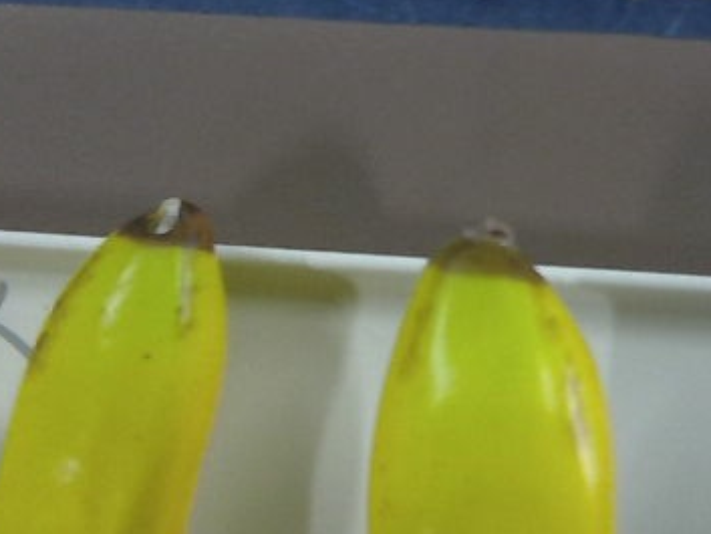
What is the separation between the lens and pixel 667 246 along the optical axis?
19.2 cm

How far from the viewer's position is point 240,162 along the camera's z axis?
0.21 m

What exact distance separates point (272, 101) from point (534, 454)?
106 millimetres

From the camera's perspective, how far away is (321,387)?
203mm

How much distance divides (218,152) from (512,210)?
6.6 cm

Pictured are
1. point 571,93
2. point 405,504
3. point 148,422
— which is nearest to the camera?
point 405,504

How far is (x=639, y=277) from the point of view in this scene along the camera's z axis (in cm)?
18.4

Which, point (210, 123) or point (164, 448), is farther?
point (210, 123)

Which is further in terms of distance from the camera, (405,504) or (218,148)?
(218,148)

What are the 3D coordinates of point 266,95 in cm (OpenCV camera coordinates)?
(-1.9, -3.8, 20.5)

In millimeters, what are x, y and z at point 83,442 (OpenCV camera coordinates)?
(-48, 31, 174)

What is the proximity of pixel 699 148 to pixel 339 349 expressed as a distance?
0.286ft

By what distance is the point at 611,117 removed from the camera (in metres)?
0.19

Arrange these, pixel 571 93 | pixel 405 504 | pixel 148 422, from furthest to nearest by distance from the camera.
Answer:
pixel 571 93 → pixel 148 422 → pixel 405 504

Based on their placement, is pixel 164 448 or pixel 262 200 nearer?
pixel 164 448

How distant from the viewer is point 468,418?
0.438 feet

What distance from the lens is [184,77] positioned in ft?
0.68

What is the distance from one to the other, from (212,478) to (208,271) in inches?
2.09

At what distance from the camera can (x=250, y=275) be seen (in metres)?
0.20

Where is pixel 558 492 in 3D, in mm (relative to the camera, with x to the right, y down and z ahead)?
(28, 31, 131)

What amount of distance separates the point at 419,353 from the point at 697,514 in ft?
0.29

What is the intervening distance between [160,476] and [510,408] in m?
0.07

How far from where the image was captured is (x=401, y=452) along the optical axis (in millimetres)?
138
